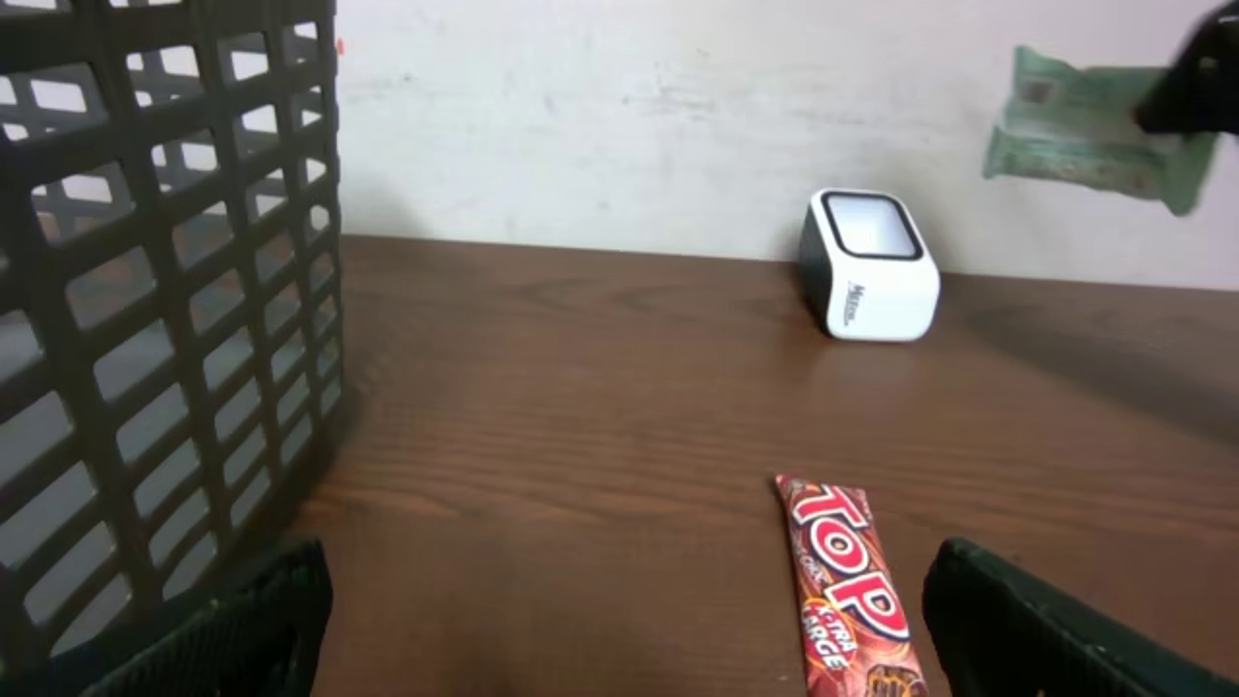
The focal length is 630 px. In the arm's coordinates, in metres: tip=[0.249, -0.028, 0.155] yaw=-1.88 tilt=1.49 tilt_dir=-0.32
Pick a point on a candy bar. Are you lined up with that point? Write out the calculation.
Candy bar: at (862, 665)
Going straight down, the gripper lands: below the image
Gap right in the image ≈ 0.110 m
Gap up in the image ≈ 0.086 m
Image right, in the arm's axes = (cos(yaw), sin(yaw)) = (cos(-1.88), sin(-1.88)) = (-0.304, -0.953)
Image up, in the arm's axes = (-sin(yaw), cos(yaw)) = (0.953, -0.304)
Move = gap right · image right + gap up · image up = 0.110 · (-0.304, -0.953) + 0.086 · (0.953, -0.304) = (0.049, -0.131) m
New position = tip + move = (0.249, -0.028) + (0.049, -0.131) = (0.298, -0.159) m
Distance to move = √(0.049² + (-0.131)²) = 0.140 m
Lined up (within 0.02 m)? 0.140 ≥ 0.02, so no
